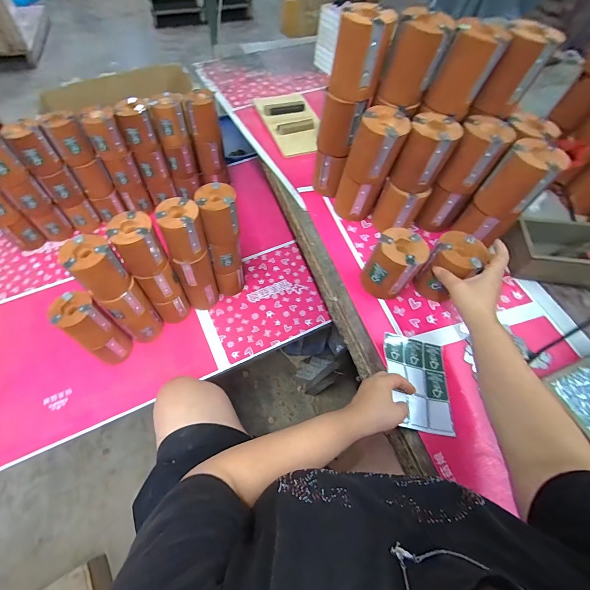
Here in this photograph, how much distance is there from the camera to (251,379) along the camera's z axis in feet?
3.694

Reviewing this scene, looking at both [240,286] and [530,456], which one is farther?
[240,286]

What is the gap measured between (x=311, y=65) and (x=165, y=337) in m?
0.951

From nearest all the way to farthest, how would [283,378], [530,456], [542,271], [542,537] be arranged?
[542,537]
[530,456]
[542,271]
[283,378]

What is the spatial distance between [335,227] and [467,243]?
24.0 centimetres

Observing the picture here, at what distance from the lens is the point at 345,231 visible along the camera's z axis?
62.9 centimetres

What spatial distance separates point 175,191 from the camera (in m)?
0.907

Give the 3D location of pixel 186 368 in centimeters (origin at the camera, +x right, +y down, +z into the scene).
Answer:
(-26.1, 17.4, 70.5)

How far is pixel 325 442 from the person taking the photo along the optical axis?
348mm

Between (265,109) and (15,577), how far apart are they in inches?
56.24

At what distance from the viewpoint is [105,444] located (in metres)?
0.967

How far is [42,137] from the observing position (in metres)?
0.666

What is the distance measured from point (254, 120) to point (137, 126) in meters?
0.293

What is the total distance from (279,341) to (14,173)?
0.753 metres

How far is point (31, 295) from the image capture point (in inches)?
29.68

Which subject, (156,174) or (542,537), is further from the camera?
(156,174)

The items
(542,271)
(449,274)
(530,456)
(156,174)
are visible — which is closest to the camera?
(530,456)

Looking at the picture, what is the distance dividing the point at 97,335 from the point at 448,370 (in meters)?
0.648

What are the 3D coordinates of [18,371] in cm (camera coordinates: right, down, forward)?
(-63.5, 17.6, 64.9)

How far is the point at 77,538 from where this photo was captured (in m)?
0.858

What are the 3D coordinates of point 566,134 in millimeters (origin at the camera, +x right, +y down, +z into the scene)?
(588, -351, 712)

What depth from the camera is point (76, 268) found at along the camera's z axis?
0.463 meters

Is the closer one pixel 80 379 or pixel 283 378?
pixel 80 379
